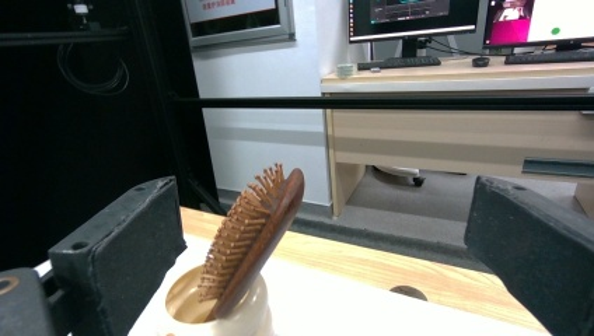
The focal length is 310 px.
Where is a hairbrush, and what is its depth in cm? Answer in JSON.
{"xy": [261, 214], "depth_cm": 20.6}
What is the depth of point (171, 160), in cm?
154.2
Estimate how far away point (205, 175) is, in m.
1.588
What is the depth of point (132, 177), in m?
1.480
